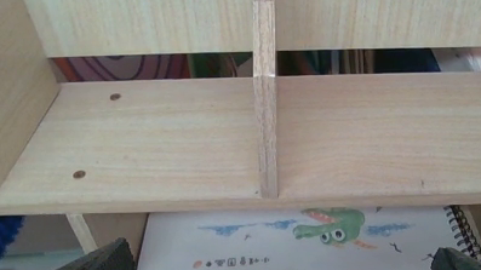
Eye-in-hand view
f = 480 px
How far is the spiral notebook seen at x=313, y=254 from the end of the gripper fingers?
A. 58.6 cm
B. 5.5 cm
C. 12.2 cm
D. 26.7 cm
D.
